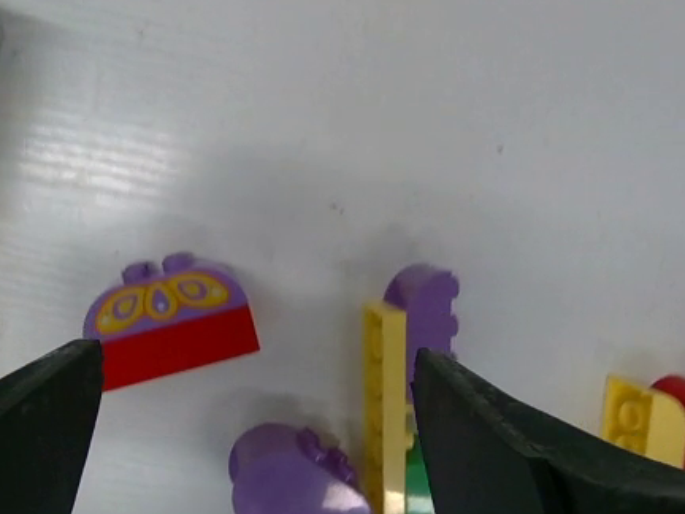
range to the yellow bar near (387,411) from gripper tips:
0.120 meters
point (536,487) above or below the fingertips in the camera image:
below
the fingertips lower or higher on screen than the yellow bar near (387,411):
higher
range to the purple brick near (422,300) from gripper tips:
0.118 meters
